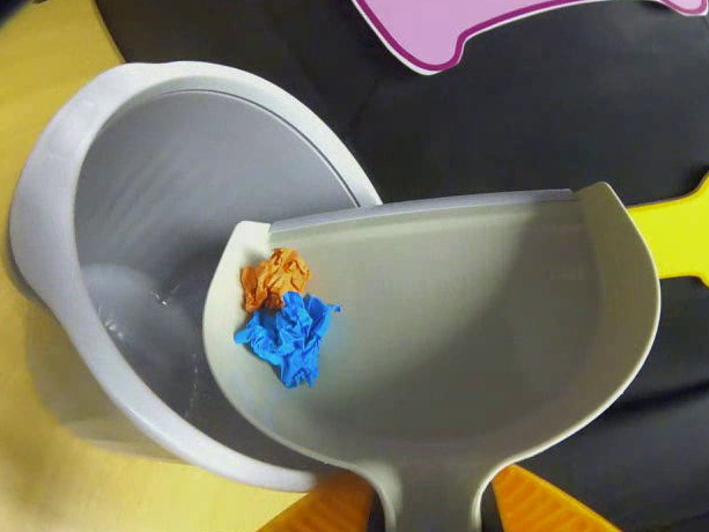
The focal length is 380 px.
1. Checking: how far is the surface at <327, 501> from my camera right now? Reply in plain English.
Depth: 9.7 centimetres.
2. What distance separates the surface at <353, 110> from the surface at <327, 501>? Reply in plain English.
That's roughly 34.4 centimetres.
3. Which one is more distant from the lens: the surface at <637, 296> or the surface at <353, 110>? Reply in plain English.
It's the surface at <353, 110>.
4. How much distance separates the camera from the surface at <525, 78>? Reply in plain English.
Looks like 26.4 centimetres.
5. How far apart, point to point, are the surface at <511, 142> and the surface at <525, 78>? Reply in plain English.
My estimate is 7.3 centimetres.
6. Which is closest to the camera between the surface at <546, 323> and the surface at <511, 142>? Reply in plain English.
The surface at <546, 323> is closest.
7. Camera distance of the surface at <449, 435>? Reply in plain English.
Maybe 13.3 centimetres.
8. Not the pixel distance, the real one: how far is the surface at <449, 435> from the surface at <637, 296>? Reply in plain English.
Estimated: 10.4 centimetres.
